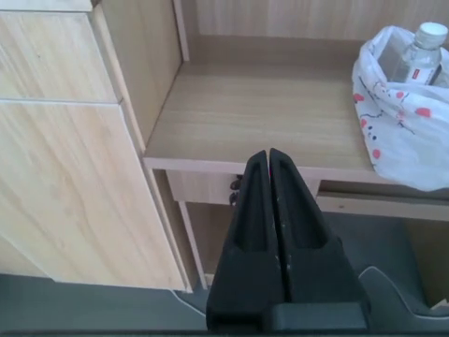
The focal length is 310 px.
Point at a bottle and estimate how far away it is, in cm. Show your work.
Location: (417, 69)
Edge pixels: (406, 47), (440, 65)
Size in the image = sqrt((440 - 406)^2 + (65 - 47)^2) = 38 px
Physical size: about 5.4 cm
Depth = focal length * physical size / size in the image = 310 * 5.4 / 38 = 44.1 cm
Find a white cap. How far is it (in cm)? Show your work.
Location: (431, 33)
Edge pixels: (431, 22), (431, 48)
Size in the image = 48 - 22 = 26 px
Physical size: about 3.4 cm
Depth = focal length * physical size / size in the image = 310 * 3.4 / 26 = 40.5 cm
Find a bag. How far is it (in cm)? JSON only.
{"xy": [440, 126], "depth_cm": 42.2}
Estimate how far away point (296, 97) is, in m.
0.600
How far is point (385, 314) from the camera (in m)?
0.930
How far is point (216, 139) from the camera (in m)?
0.531
